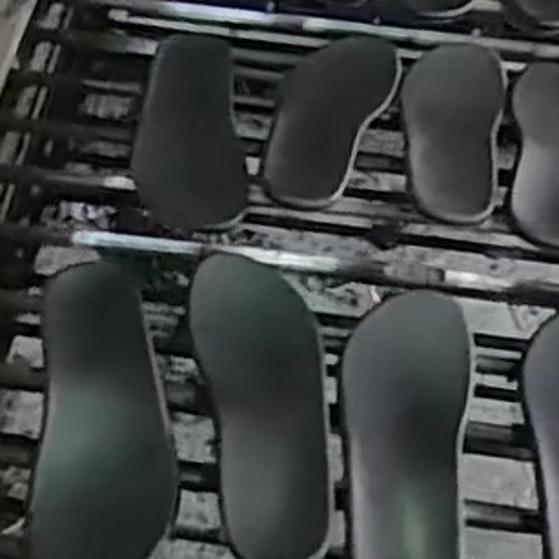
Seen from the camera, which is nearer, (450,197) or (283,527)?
(283,527)

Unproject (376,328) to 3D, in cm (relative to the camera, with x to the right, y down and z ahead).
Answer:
(7.0, 3.6, 77.4)

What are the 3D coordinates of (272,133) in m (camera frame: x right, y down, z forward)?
(-0.006, -0.125, 0.889)

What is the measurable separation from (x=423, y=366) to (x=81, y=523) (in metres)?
0.264

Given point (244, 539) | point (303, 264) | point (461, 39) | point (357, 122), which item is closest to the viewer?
point (244, 539)

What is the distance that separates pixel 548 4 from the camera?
107.9 cm

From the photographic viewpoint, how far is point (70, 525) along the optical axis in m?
0.647

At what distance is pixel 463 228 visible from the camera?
0.845 metres

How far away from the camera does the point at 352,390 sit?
73.7 cm

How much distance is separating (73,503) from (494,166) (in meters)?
0.450

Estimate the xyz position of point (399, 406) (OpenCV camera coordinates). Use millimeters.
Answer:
(82, 87, 733)

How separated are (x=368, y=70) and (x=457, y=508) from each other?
1.488 feet

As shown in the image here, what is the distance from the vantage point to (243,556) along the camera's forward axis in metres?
0.642

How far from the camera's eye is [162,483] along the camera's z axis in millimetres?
674

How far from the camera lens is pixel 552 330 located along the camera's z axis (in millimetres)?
787

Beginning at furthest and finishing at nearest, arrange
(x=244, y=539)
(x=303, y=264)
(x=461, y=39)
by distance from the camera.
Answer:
(x=461, y=39), (x=303, y=264), (x=244, y=539)

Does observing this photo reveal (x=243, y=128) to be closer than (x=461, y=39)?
Yes

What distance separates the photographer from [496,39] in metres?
1.053

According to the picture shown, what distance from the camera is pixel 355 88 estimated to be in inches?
37.46

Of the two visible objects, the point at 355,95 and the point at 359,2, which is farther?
the point at 359,2

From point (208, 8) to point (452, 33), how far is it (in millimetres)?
246

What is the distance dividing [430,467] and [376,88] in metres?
0.392

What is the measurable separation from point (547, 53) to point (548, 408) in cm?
44.3
